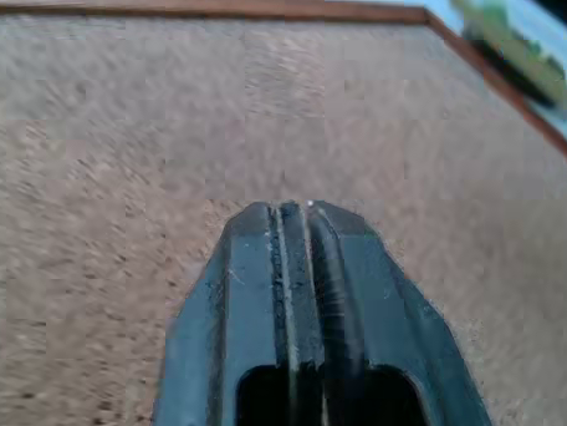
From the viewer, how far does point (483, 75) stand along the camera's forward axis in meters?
0.299

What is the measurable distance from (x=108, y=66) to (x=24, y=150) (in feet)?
0.151

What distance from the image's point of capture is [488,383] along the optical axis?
14.2cm

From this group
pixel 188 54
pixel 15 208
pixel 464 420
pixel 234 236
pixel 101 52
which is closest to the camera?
pixel 464 420

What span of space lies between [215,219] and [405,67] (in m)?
0.166

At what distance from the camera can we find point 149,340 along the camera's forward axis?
103mm

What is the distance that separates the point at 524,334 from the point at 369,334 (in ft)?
0.391

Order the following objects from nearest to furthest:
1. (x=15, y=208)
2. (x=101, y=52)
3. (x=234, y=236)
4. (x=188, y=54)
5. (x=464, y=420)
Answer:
1. (x=464, y=420)
2. (x=234, y=236)
3. (x=15, y=208)
4. (x=101, y=52)
5. (x=188, y=54)

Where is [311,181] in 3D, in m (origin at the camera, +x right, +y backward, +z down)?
(0.009, -0.161, -0.010)

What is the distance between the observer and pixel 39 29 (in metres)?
0.144

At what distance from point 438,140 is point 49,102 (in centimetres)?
15.9

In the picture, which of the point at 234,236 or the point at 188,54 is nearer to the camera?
the point at 234,236

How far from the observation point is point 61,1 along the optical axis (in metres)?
0.156

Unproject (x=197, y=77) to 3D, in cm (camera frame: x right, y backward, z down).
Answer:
(-3.0, -16.7, -4.7)

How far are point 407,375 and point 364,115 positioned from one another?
155 millimetres

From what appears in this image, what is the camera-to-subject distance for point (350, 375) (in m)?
0.062

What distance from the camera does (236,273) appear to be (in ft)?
0.226

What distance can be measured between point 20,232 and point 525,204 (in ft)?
0.642

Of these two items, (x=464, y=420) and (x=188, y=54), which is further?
(x=188, y=54)

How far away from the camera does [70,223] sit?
0.111 m

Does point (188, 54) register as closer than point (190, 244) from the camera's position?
No

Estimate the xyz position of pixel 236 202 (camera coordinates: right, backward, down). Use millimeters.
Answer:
(-13, -140, -3)

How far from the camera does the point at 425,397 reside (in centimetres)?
6.0
